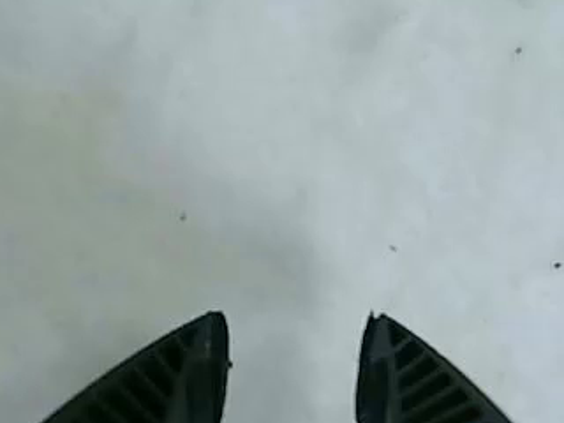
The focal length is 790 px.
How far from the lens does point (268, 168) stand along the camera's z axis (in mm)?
181

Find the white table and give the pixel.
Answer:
(445, 48)

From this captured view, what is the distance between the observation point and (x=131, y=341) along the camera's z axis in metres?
0.179

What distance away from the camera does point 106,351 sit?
17.9cm

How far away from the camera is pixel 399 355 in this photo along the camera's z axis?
0.128m
